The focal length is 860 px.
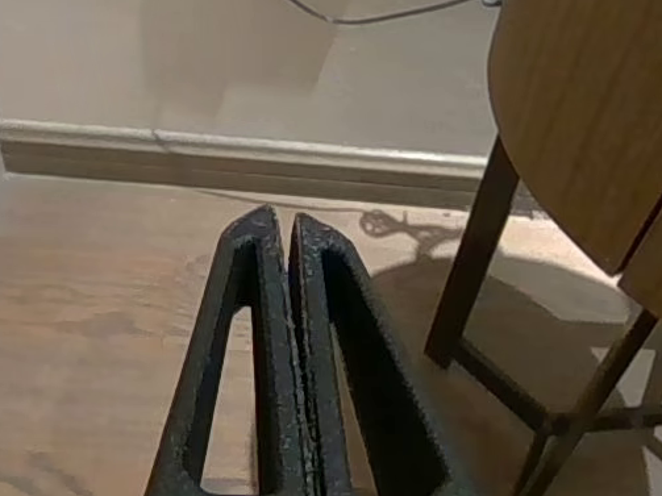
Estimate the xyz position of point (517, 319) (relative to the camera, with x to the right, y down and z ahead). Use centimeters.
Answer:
(21.1, 8.2, 104.0)

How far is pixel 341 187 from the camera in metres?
1.094

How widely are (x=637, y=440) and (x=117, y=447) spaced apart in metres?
0.535

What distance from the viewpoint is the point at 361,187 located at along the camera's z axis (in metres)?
1.091

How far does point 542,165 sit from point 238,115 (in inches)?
23.00

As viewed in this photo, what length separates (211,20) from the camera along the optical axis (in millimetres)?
888

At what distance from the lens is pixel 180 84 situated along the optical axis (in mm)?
951

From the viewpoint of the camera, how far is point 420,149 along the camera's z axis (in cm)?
105.0

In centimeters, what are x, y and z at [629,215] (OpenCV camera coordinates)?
(13.6, -1.5, 42.4)

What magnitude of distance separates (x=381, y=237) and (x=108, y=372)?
0.384 metres

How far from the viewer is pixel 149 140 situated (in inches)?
39.84

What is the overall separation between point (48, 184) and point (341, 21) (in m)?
0.445

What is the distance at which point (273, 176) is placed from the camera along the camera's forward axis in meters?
1.077

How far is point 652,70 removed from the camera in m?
0.373

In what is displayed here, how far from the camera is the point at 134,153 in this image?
3.381 feet

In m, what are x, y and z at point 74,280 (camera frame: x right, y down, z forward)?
(-0.313, 0.039, 1.020)
